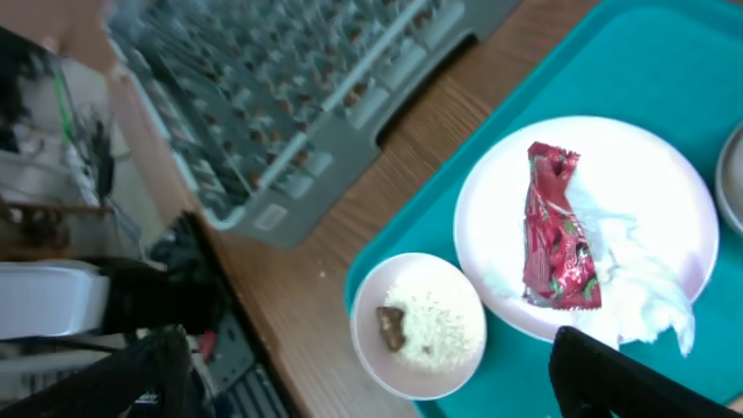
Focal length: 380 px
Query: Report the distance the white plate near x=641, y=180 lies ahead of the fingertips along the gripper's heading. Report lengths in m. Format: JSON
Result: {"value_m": 0.197}
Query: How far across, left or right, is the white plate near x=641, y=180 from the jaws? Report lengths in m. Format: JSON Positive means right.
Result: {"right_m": 0.207}
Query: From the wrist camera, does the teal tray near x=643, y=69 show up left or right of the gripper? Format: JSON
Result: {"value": "right"}
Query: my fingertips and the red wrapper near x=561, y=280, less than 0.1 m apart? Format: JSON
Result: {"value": false}
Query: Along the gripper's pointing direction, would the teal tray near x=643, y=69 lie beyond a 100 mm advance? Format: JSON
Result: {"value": true}
